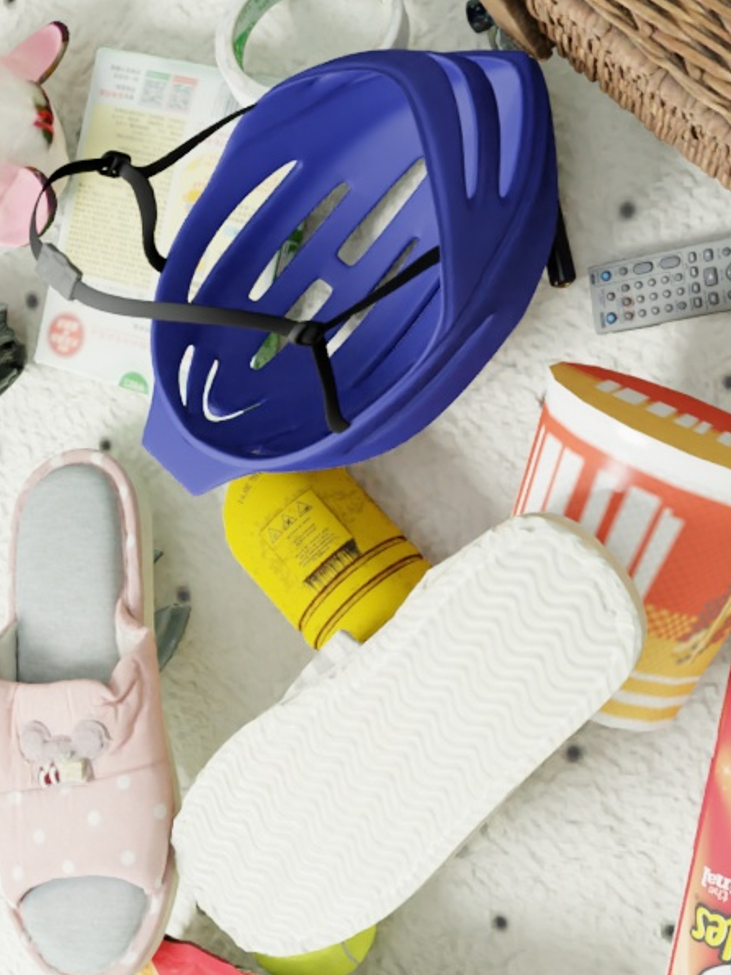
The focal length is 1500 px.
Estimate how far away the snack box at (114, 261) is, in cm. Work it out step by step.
Edge pixels: (196, 62), (106, 386)
True span parallel to the image plane ≈ 17.3 cm
Span in pixels = √((196 − 106)² + (386 − 62)²) = 336 px
Depth = focal length × true span ÷ span in pixels = 1500 × 17.3 ÷ 336 = 77.2 cm
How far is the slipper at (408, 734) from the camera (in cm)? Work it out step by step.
Edge pixels: (211, 919), (606, 551)
True span parallel to the image plane ≈ 23.1 cm
Span in pixels = √((606 − 211)² + (919 − 551)²) = 540 px
Depth = focal length × true span ÷ span in pixels = 1500 × 23.1 ÷ 540 = 64.2 cm
